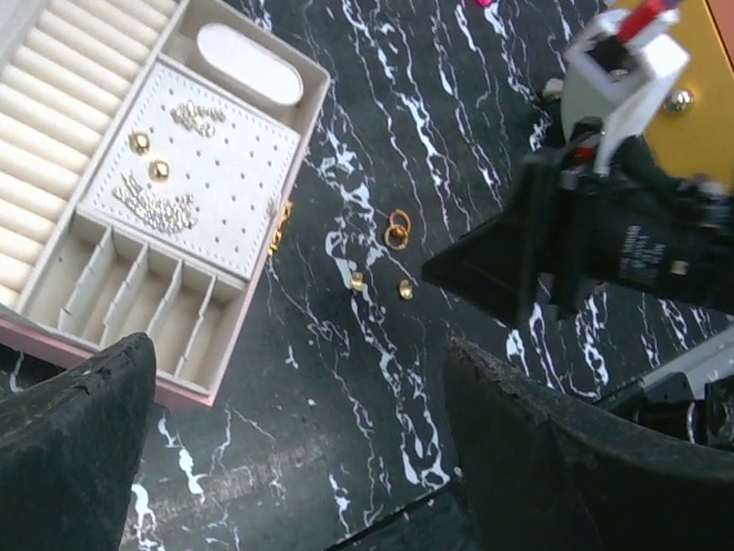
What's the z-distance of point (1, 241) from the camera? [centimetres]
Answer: 25.0 centimetres.
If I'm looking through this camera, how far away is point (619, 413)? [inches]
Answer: 22.8 inches.
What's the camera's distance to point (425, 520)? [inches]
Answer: 16.9 inches.
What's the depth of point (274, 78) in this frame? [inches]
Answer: 13.5 inches.
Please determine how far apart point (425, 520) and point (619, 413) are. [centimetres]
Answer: 25.8 centimetres.
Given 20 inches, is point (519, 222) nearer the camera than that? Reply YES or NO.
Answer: YES.
